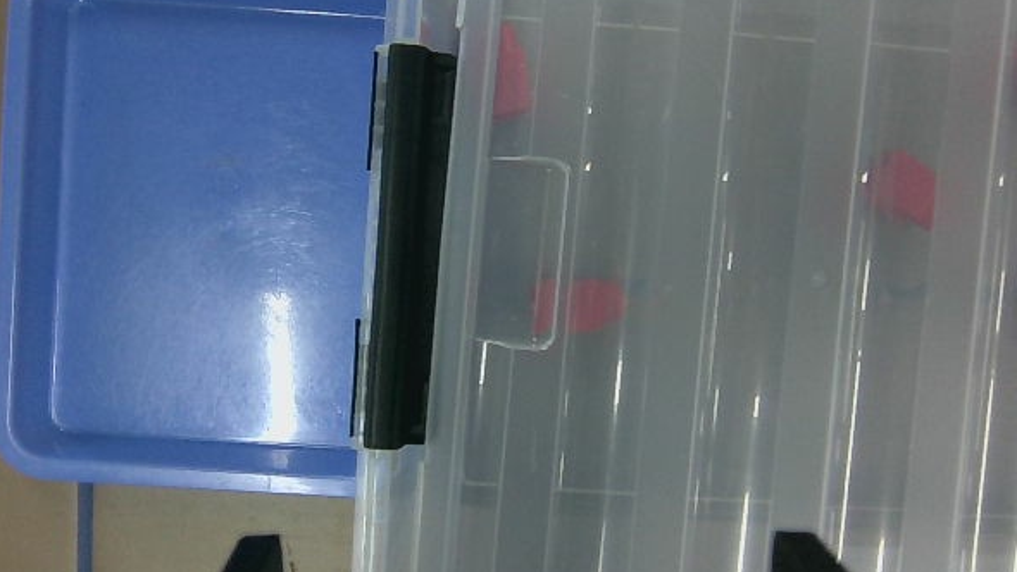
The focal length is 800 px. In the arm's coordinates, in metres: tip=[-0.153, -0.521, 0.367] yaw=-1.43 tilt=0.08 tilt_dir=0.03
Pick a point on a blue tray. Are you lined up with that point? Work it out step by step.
Blue tray: pixel (187, 118)
Where the gripper would land: (484, 329)
Offset right in the picture ~ -0.192 m
Offset up in the picture ~ 0.139 m
Picture right, in the arm's axes = (cos(yaw), sin(yaw)) = (cos(-1.43), sin(-1.43)) = (0.140, -0.990)
Picture up, in the arm's axes = (-sin(yaw), cos(yaw)) = (0.990, 0.140)
Move = offset right * picture right + offset up * picture up = -0.192 * (0.140, -0.990) + 0.139 * (0.990, 0.140) = (0.111, 0.210) m
Target = tip + move = (-0.153, -0.521) + (0.111, 0.210) = (-0.042, -0.311) m
Length of the move = sqrt(0.111**2 + 0.210**2) = 0.238 m
Lined up (within 0.02 m)? 0.238 >= 0.02, so no
